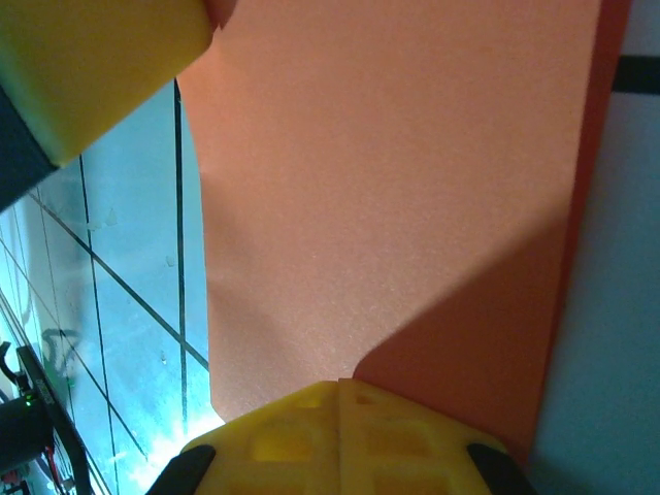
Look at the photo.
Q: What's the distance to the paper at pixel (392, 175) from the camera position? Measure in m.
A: 0.073
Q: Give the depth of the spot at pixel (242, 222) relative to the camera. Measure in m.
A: 0.108
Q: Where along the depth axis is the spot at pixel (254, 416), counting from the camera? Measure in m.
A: 0.073
